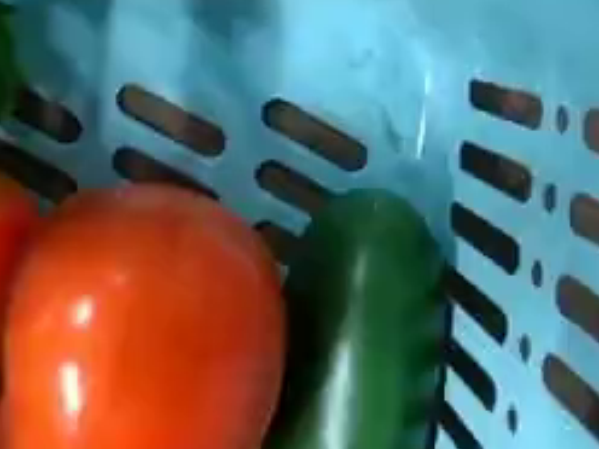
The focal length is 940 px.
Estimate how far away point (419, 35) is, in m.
0.253
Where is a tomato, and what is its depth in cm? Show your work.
Pixel: (148, 310)
Edges: (5, 354), (279, 382)
Apparent size = √((279 - 5)² + (382 - 354)²) = 275 px
True size ≈ 6.5 cm
Distance from the camera = focal length × true size / apparent size = 940 × 6.5 / 275 = 22.2 cm
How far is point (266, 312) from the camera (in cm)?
22.5
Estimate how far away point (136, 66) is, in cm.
26.3
